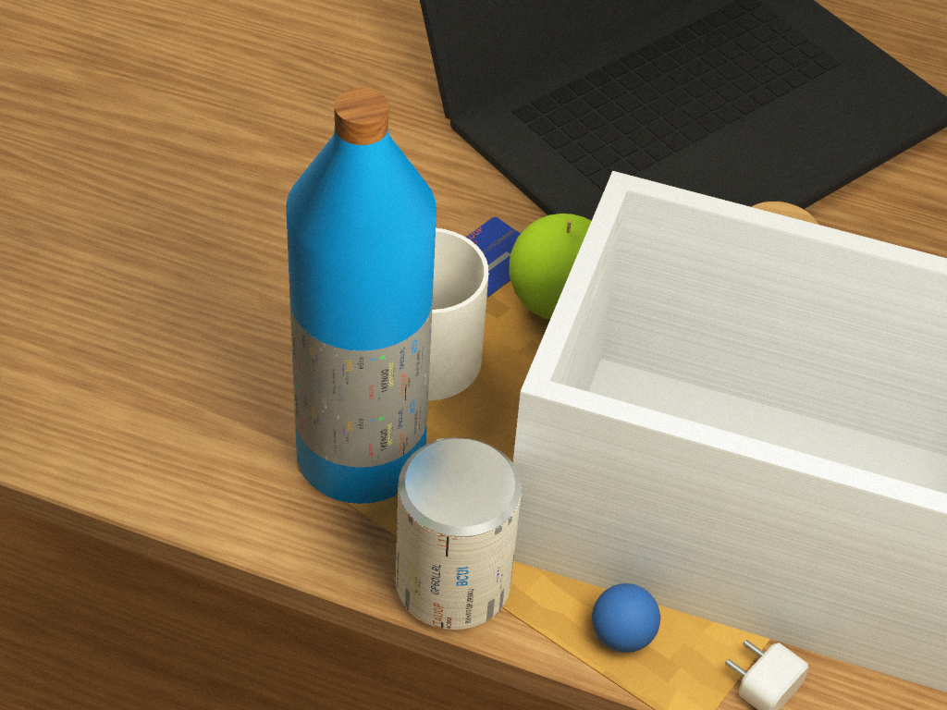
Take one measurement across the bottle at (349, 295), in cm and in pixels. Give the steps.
Real span ≈ 8.5 cm
Edge pixels: (289, 295), (432, 295)
Span in the image = 432 − 289 = 143 px
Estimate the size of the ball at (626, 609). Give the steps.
Real span ≈ 4.2 cm
Edge pixels: (626, 583), (626, 652)
Span in the image = 652 − 583 = 69 px
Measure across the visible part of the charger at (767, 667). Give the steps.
Real span ≈ 4.0 cm
Edge pixels: (744, 698), (783, 646)
Span in the image = √((783 − 744)² + (698 − 646)²) = 65 px
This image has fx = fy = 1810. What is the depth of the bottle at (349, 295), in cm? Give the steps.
Depth = focal length × real span ÷ span in the image = 1810 × 8.5 ÷ 143 = 107.6 cm
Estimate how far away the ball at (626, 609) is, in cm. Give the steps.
Depth = focal length × real span ÷ span in the image = 1810 × 4.2 ÷ 69 = 110.2 cm
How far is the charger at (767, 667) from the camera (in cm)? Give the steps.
Depth = focal length × real span ÷ span in the image = 1810 × 4.0 ÷ 65 = 111.4 cm
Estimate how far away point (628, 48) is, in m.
1.509
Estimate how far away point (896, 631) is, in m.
1.102
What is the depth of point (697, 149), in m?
1.432
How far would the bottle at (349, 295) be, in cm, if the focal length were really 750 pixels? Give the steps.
Depth = focal length × real span ÷ span in the image = 750 × 8.5 ÷ 143 = 44.6 cm
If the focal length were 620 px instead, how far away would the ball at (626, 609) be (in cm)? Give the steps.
Depth = focal length × real span ÷ span in the image = 620 × 4.2 ÷ 69 = 37.7 cm
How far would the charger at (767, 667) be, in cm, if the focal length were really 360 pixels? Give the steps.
Depth = focal length × real span ÷ span in the image = 360 × 4.0 ÷ 65 = 22.2 cm
